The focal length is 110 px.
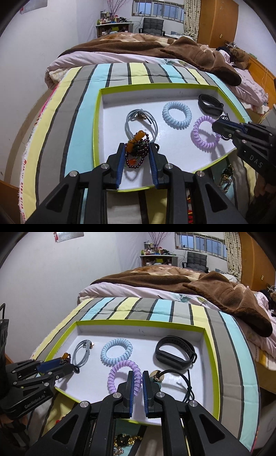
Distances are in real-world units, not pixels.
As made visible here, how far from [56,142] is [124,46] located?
627 millimetres

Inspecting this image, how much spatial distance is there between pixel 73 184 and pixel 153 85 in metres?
0.18

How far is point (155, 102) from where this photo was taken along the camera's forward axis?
19.2 cm

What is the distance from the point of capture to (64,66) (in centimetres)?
40.9

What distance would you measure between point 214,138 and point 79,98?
10.58 inches

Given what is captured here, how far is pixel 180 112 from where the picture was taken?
18.0 centimetres

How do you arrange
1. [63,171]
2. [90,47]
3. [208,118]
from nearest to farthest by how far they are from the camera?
[63,171] < [208,118] < [90,47]

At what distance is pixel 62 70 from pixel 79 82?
1.108 feet

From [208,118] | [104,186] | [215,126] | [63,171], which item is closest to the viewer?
[104,186]

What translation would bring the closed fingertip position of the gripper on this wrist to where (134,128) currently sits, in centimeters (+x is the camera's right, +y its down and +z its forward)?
(-0.2, -2.1, 2.5)

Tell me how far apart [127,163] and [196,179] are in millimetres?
79

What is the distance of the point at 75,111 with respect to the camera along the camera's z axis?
171mm

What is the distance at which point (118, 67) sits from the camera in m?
0.28

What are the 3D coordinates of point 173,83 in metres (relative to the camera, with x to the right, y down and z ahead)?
(0.070, -0.067, 0.185)

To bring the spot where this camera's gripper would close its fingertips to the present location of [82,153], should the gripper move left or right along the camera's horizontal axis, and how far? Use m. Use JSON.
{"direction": "left", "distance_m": 0.072}

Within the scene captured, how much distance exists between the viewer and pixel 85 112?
0.17 meters

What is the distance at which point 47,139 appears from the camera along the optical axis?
0.422ft

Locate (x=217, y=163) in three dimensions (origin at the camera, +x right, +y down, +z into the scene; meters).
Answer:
(0.128, 0.071, 0.120)

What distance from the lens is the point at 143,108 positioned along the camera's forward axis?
181mm

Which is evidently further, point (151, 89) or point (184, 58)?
point (184, 58)

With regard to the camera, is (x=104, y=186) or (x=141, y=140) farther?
(x=141, y=140)

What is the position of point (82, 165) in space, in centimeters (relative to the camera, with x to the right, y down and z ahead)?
(-7.0, 6.1, 11.5)

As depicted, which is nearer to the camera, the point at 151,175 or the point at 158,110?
the point at 151,175

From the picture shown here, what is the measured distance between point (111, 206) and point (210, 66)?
0.67 m

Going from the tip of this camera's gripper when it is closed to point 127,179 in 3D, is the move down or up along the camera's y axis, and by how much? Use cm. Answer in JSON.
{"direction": "down", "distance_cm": 3.7}

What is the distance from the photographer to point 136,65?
0.940 ft

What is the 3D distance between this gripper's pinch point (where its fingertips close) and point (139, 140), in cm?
1.8
